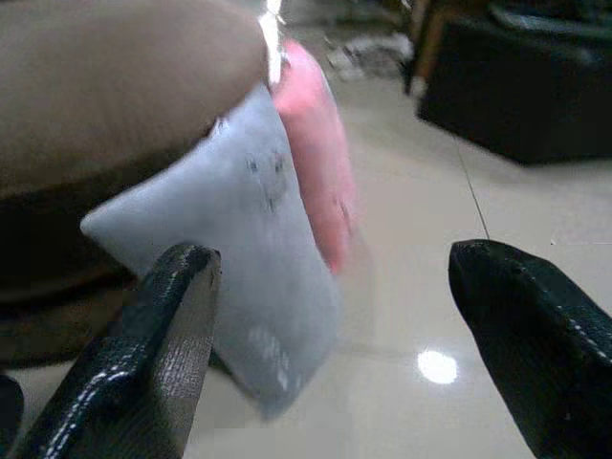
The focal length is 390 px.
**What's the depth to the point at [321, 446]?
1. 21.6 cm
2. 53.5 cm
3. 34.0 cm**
2

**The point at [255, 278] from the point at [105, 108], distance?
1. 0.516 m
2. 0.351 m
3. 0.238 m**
3

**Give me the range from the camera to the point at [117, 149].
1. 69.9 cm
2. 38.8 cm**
2

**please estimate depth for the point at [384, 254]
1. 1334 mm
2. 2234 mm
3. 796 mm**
3

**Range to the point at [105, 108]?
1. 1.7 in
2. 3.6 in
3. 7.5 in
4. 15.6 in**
4

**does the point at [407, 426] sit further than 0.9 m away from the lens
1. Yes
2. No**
2

